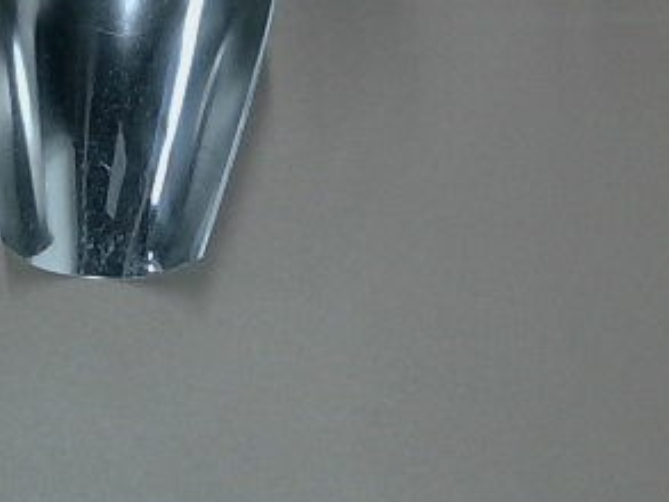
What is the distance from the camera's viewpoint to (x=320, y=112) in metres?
0.37

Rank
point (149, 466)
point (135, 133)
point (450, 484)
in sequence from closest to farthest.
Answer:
point (135, 133), point (149, 466), point (450, 484)

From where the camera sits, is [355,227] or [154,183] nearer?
[154,183]

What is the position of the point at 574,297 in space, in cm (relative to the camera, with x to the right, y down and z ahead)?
(8.5, 1.6, 39.9)

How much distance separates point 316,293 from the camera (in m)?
0.38

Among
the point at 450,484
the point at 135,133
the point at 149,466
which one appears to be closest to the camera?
the point at 135,133

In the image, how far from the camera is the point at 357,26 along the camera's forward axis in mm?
374

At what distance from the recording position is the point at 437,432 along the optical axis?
1.280ft

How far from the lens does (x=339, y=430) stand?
382 mm

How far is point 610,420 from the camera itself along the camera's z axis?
1.329 feet

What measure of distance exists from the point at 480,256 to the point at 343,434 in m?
0.08

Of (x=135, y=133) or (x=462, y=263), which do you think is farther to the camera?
(x=462, y=263)

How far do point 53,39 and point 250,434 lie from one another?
153mm

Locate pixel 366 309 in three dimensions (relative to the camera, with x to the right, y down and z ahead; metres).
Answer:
(0.011, 0.020, 0.381)

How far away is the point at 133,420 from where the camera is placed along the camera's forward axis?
36.5 cm

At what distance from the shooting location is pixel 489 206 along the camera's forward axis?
1.278 feet

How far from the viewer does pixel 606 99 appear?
39.7 cm

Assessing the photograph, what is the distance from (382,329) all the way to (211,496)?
0.08m

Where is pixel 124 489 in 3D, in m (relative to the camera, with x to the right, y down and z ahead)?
(-0.072, 0.082, 0.365)

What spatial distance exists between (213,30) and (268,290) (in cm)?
9.6

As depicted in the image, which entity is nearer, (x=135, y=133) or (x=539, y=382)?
(x=135, y=133)

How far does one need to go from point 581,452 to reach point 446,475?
50 mm

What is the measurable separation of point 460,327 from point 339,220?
58 millimetres
